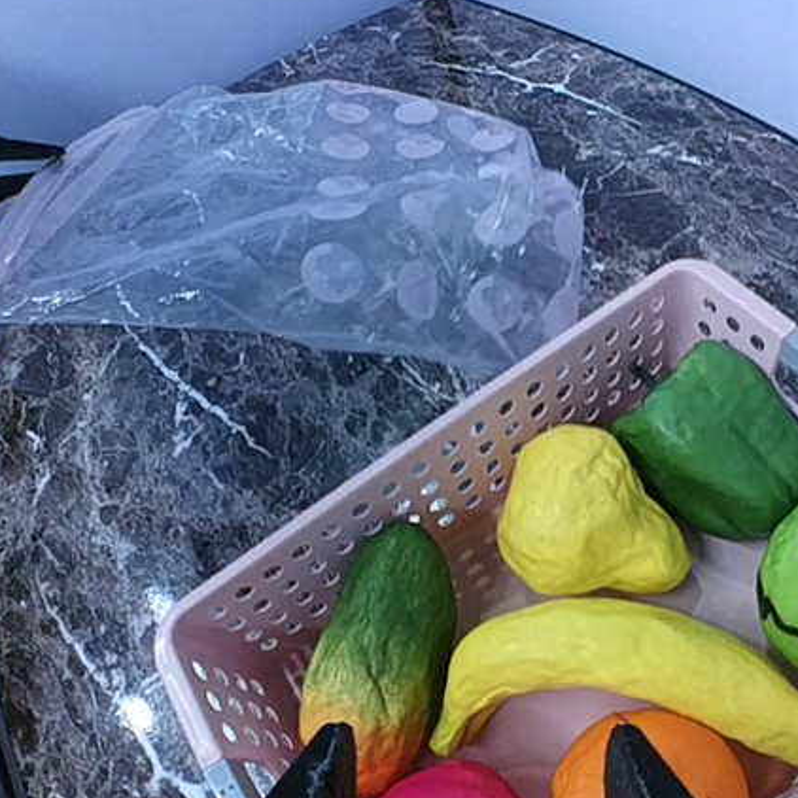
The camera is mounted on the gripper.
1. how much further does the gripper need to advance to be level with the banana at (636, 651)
roughly 9.4cm
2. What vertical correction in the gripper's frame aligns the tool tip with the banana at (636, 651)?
down 7.2cm
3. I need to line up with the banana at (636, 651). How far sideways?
right 5.4cm
